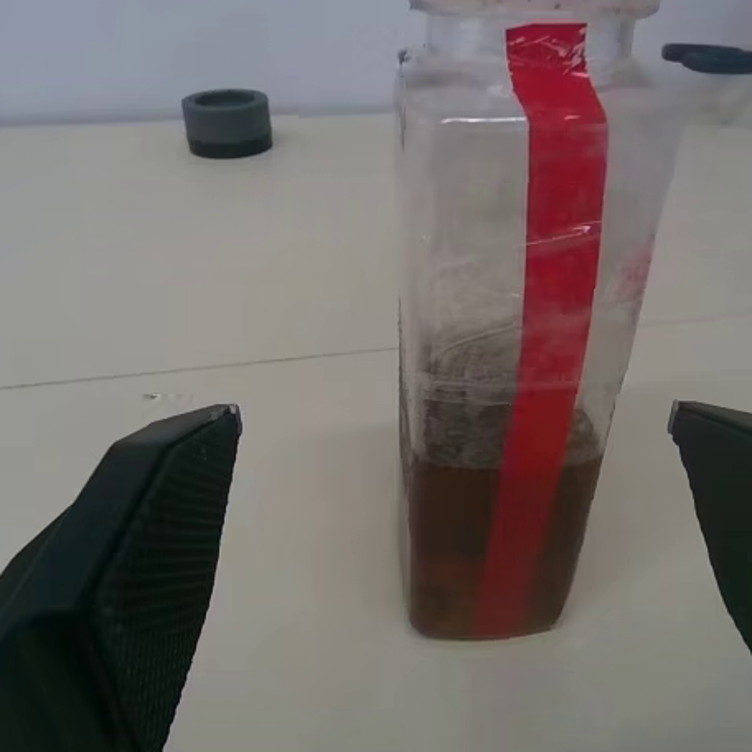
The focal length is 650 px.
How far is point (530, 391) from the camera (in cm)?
12.4
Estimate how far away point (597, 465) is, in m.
0.141
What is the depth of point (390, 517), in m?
0.195
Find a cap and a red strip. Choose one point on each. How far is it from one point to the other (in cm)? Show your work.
Cap: at (226, 121), depth ≈ 44.1 cm
Red strip: at (545, 53), depth ≈ 9.9 cm
Difference across the image ≈ 18.9 cm
Depth difference = 44.1 − 9.9 = 34.2 cm
Total distance = √(difference across the image² + depth difference²) = √(18.9² + 34.2²) = 39.1 cm
